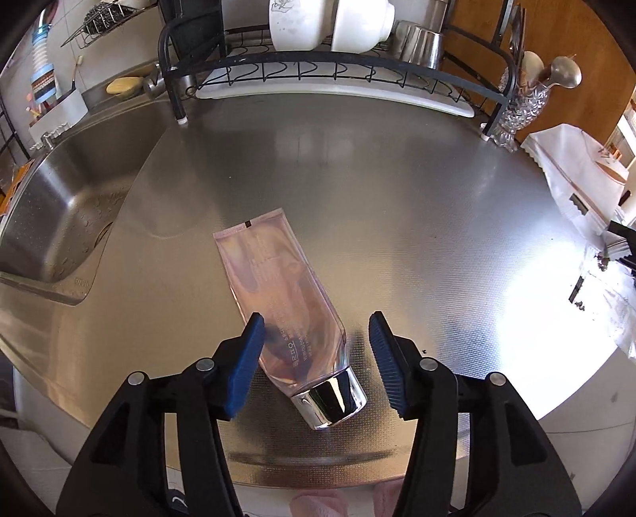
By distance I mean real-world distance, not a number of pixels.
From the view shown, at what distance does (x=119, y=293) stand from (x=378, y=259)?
196 mm

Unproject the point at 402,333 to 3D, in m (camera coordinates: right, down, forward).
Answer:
(0.052, 0.048, 0.140)

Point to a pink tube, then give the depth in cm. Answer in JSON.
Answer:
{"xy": [278, 294], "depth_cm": 14.7}

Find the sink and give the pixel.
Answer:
[59,206]

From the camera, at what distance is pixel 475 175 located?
0.218 metres

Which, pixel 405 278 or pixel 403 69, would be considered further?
pixel 403 69

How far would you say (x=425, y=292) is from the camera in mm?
154

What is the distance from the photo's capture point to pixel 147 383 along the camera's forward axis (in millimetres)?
60

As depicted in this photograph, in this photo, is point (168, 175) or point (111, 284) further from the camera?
point (168, 175)

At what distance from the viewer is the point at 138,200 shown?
18.2 centimetres

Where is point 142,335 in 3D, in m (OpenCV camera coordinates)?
(-0.119, 0.054, 0.129)

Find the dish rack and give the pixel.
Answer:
(337, 74)

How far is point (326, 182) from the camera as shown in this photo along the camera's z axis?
7.64 inches

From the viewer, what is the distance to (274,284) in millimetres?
150

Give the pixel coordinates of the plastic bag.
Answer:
(572, 178)

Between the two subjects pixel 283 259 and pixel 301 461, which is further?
pixel 283 259

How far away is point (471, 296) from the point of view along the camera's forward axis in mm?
153

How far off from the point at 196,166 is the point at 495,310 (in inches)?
11.20

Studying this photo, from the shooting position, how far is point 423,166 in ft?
0.700

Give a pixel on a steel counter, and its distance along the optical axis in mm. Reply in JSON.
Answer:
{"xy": [396, 198], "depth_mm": 191}

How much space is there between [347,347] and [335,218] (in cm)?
9.1

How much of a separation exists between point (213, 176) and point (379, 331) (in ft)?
0.601
